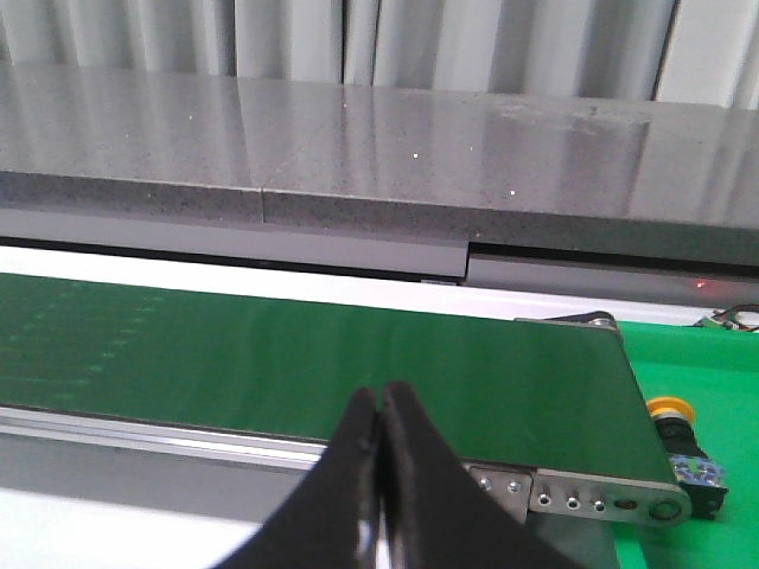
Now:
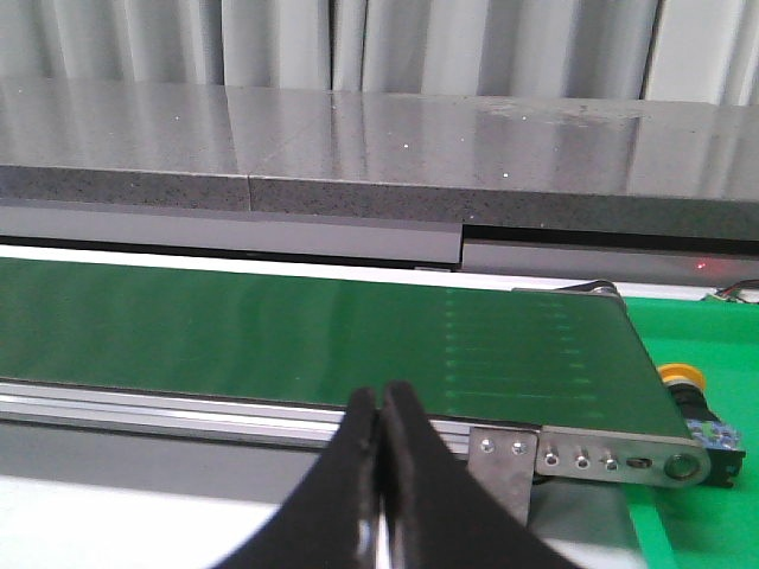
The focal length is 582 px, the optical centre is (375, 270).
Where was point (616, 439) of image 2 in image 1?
[604, 483]
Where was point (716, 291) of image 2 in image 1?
[713, 313]
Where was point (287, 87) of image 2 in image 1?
[299, 79]
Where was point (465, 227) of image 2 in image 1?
[471, 243]
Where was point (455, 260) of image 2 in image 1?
[461, 273]
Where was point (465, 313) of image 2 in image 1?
[468, 345]
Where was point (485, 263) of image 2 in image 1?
[490, 278]
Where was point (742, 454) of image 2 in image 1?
[725, 491]
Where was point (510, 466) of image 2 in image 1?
[506, 503]
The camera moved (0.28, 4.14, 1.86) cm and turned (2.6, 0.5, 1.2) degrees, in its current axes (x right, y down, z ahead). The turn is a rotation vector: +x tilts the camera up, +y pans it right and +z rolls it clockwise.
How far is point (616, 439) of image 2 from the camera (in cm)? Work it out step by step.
In image 1: (604, 483)
Lens distortion: small
Without the rotation = (604, 483) rotated by (-2.6, -0.5, -1.2) degrees = (607, 508)
Shift in y = 508 − 439 = 69 px
Pixels from centre = 508 − 270 = 238 px
Depth = (focal length × move down − pixels from centre × move ahead) / shift = (582 × 4.14 − 238 × 1.86) / 69 = (2409.48 − 442.68) / 69 = 1966.8 / 69 = 28.5 cm
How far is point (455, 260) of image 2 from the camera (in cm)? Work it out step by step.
In image 1: (461, 273)
Lens distortion: small
Without the rotation = (461, 273) rotated by (-2.6, -0.5, -1.2) degrees = (456, 298)
Shift in y = 298 − 260 = 38 px
Pixels from centre = 298 − 270 = 28 px
Depth = (focal length × move down − pixels from centre × move ahead) / shift = (582 × 4.14 − 28 × 1.86) / 38 = (2409.48 − 52.08) / 38 = 2357.4 / 38 = 62.0 cm
